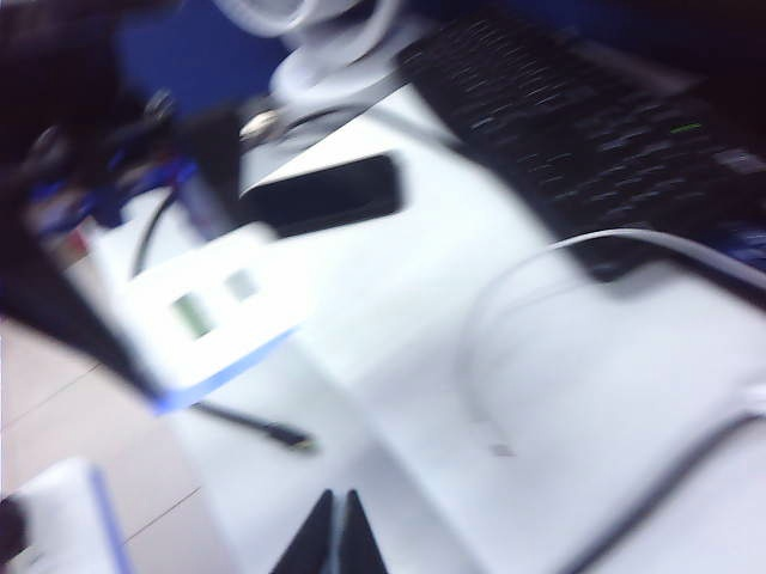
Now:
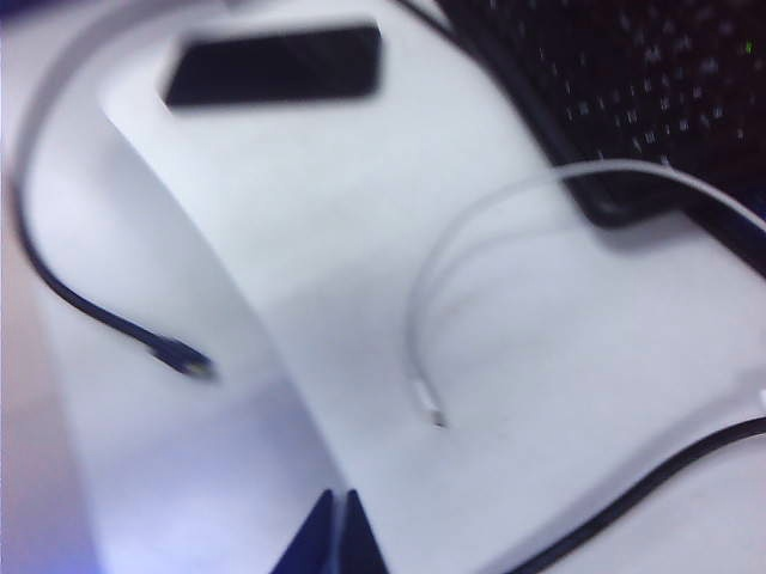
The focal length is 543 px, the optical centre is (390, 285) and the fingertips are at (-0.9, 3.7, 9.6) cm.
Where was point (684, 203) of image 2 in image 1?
[661, 253]
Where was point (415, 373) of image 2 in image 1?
[479, 417]
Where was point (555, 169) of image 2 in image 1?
[557, 243]
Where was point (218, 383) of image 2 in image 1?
[322, 454]
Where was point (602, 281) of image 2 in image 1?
[612, 323]
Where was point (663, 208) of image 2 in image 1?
[650, 258]
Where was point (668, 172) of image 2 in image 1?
[640, 234]
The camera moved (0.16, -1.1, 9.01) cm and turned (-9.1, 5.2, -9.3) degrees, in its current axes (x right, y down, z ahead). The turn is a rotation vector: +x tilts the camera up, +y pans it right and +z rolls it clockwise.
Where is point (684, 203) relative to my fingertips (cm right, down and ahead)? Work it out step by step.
Match in image 1: (661, 253)
Lens distortion: small
Corrected for the turn = (661, 253) rotated by (9.1, -5.2, 9.3) degrees = (614, 208)
Parallax in x = 614 - 684 = -70 px
Pixels from centre = 614 - 390 = 224 px
Depth = (focal length * move right - pixels from centre * move ahead) / parallax = (543 * 0.16 - 224 * 9.01) / (-70) = (86.88 - 2018.24) / (-70) = -1931.36 / (-70) = 27.6 cm
Right of the camera ≈ 14.8 cm
Down from the camera ≈ -4.1 cm
From the fingertips = (right, down, depth) - fingertips = (14.8, -4.1, 27.6) - (-0.9, 3.7, 9.6) = (15.7, -7.8, 18.0) cm
Is that point where the fingertips would close? no
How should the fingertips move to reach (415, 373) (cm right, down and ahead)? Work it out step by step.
Match in image 1: (479, 417)
Lens distortion: small
Corrected for the turn = (479, 417) rotated by (9.1, -5.2, 9.3) degrees = (413, 336)
Parallax in y = 336 - 373 = -37 px
Pixels from centre = 336 - 285 = 51 px
Depth = (focal length * move down - pixels from centre * move ahead) / parallax = (543 * (-1.1) - 51 * 9.01) / (-37) = (-597.3 - 459.51) / (-37) = -1056.81 / (-37) = 28.6 cm
Right of the camera = (x - centre x) * depth / focal length = (415 - 390) * 28.6 / 543 = 1.3 cm
Down from the camera = (y - centre y) * depth / focal length = (373 - 285) * 28.6 / 543 = 4.6 cm
From the fingertips = (right, down, depth) - fingertips = (1.3, 4.6, 28.6) - (-0.9, 3.7, 9.6) = (2.2, 0.9, 19.0) cm
Is that point where the fingertips would close? no
